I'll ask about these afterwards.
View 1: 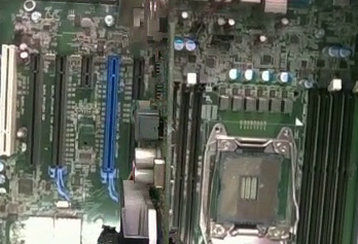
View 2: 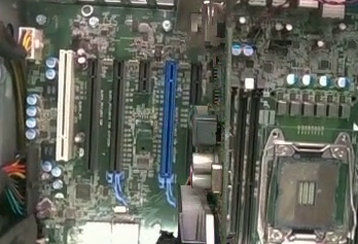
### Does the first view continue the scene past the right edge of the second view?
Yes

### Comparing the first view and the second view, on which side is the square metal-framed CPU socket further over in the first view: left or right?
Left

